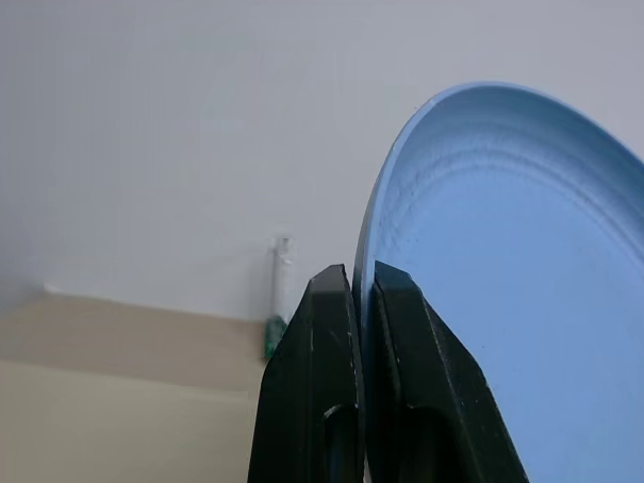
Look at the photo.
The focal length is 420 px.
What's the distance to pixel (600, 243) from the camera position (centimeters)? 18.0 centimeters
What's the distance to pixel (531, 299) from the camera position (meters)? 0.152 meters
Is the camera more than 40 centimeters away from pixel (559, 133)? no
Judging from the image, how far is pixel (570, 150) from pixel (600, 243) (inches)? 1.7 inches
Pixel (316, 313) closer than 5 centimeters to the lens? no
